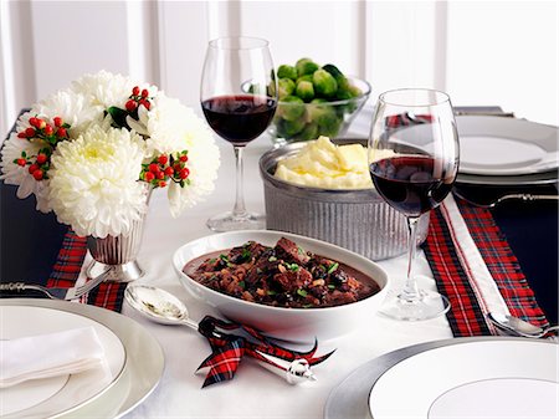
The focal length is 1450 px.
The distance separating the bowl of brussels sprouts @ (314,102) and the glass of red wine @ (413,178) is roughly 0.5 m.
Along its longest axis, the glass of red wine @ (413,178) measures 0.2 m.
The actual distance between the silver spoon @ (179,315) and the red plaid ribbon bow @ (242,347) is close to 0.1 m.
